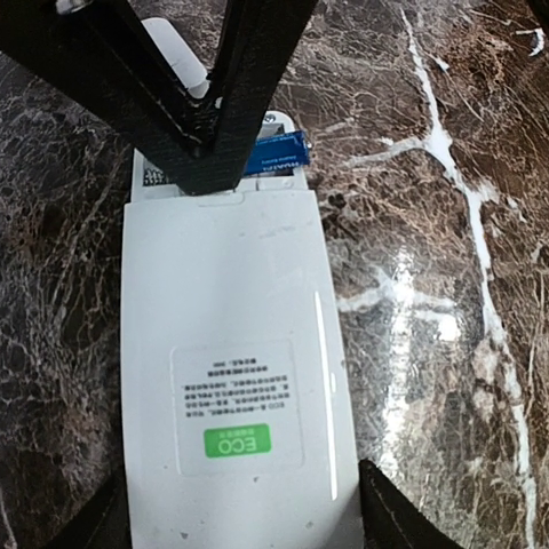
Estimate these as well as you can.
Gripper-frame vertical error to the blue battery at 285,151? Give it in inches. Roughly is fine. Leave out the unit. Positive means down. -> -3
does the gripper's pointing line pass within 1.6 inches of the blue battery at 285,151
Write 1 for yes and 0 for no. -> 0
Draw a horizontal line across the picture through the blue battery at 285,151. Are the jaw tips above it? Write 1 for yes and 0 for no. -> 0
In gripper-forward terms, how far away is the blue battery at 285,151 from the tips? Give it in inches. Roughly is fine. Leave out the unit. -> 2
